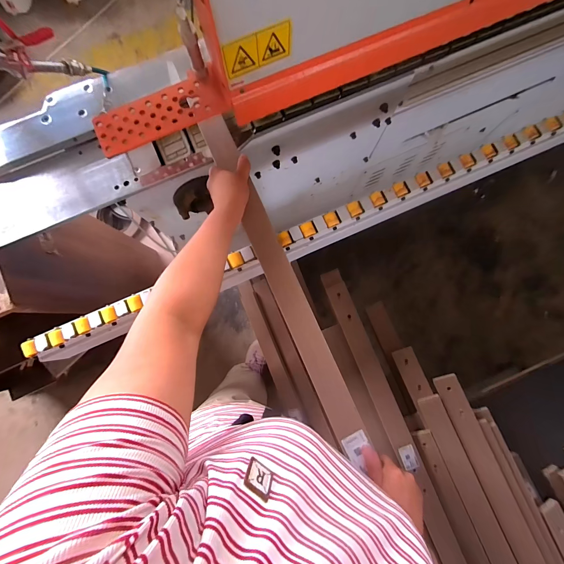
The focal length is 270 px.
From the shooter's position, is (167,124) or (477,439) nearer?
(167,124)

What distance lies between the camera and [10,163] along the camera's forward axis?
53.4 cm

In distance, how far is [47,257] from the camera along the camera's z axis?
0.65 metres

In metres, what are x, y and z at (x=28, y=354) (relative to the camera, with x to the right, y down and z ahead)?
(-0.463, 0.132, 0.499)

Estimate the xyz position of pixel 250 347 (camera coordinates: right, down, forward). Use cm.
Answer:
(-16.0, 33.2, 137.5)

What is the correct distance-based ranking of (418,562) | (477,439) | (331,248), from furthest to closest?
(331,248)
(477,439)
(418,562)

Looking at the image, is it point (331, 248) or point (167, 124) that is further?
point (331, 248)

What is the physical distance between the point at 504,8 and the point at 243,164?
62.5 centimetres

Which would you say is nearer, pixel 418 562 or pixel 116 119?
pixel 418 562

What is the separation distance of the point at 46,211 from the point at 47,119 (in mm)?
177

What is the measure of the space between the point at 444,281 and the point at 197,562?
165.1 centimetres

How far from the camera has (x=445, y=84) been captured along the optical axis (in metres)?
0.74

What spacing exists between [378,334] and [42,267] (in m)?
0.93

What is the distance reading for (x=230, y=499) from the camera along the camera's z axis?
0.640ft

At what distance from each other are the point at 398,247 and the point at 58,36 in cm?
256.7

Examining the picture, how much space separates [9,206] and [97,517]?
628mm

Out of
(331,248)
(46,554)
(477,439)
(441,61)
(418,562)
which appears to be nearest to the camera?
(46,554)

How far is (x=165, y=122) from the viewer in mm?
466

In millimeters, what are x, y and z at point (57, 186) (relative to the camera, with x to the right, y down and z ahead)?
(-432, -184, 526)

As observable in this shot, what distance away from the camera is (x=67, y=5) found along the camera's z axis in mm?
1756

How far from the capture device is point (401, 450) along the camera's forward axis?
0.78m

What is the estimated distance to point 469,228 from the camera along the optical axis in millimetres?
1556

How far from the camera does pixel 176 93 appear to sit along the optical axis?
0.47m
